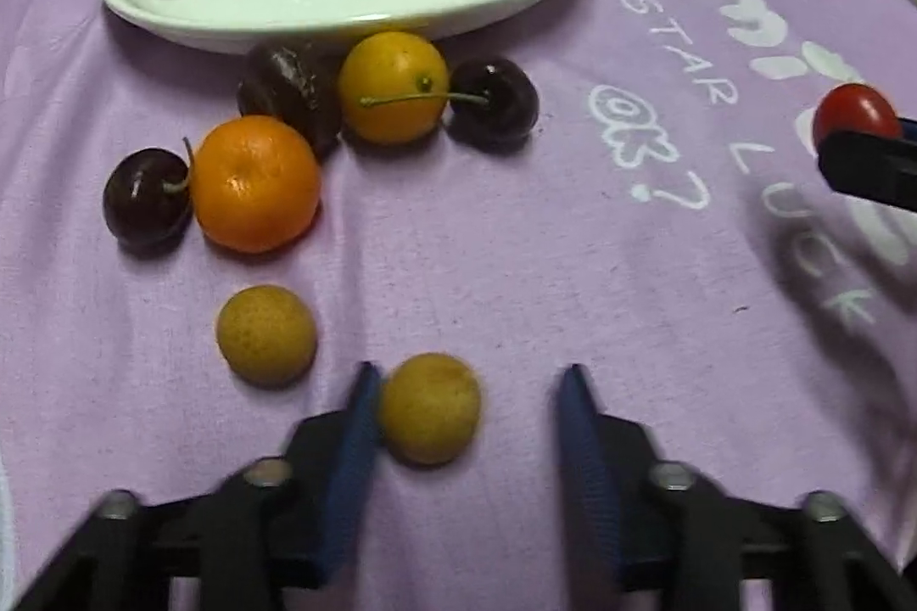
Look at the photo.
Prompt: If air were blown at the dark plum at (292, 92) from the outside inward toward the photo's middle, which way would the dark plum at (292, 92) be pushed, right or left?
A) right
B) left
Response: A

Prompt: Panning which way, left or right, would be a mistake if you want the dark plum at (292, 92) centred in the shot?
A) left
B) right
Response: B

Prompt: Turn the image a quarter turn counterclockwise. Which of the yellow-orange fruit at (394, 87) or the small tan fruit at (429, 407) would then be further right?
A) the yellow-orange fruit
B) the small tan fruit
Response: B

